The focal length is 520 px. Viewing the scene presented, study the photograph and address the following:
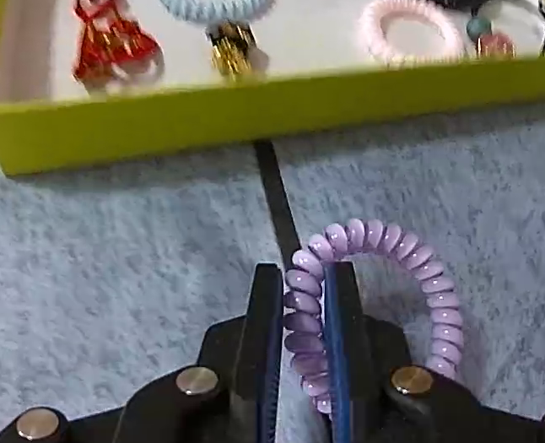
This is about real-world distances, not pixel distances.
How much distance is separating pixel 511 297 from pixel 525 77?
99 millimetres

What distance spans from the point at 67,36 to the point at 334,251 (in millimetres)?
157

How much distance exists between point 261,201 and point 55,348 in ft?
0.273

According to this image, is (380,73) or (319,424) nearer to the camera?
(319,424)

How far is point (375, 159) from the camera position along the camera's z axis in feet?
0.624

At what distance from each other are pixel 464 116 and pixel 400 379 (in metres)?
0.158

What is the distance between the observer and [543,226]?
0.184 m

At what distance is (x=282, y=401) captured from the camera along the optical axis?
141 mm

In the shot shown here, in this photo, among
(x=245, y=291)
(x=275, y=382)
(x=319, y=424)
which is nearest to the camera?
(x=275, y=382)

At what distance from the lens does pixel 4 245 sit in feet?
0.505

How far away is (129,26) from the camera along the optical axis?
201 mm

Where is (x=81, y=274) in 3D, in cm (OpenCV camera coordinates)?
(-5.9, 1.8, 15.4)

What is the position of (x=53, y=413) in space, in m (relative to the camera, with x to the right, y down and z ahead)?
(-0.035, 0.032, 0.075)

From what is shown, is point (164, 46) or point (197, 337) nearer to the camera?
point (197, 337)

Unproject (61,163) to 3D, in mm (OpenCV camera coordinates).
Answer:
(-73, -18, 167)

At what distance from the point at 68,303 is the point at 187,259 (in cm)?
4.0

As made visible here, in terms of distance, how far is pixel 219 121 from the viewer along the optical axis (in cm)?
17.1

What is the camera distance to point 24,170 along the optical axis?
16.5 cm

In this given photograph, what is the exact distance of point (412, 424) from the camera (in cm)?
7.6

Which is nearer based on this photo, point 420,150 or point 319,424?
point 319,424

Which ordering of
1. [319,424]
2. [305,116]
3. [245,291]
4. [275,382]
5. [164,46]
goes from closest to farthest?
[275,382] → [319,424] → [245,291] → [305,116] → [164,46]

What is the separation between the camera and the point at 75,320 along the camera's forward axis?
147 millimetres

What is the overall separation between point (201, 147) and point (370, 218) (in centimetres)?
6.5
